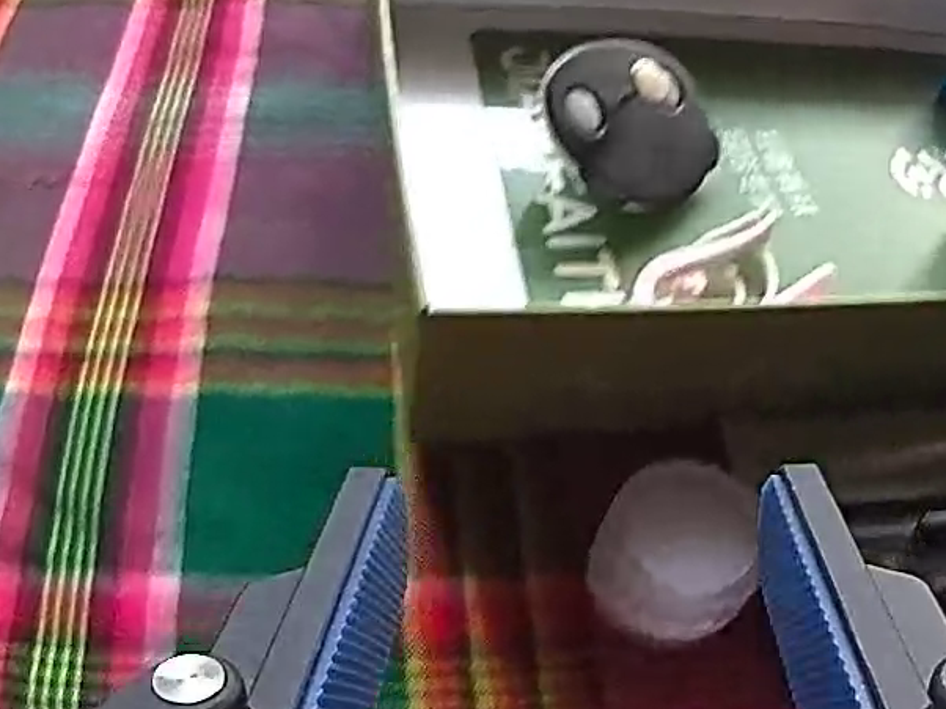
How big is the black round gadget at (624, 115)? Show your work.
True size ≈ 4.3 cm
Edge pixels: (589, 39), (669, 210)
Apparent size = sqrt((669 - 589)^2 + (210 - 39)^2) = 189 px
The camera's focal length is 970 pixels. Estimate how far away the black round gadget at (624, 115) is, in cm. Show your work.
Distance = focal length * true size / apparent size = 970 * 4.3 / 189 = 22.1 cm
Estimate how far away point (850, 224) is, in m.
0.23
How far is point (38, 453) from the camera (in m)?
0.15
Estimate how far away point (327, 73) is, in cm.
24.0
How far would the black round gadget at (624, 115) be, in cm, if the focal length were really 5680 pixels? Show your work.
Distance = focal length * true size / apparent size = 5680 * 4.3 / 189 = 129.2 cm
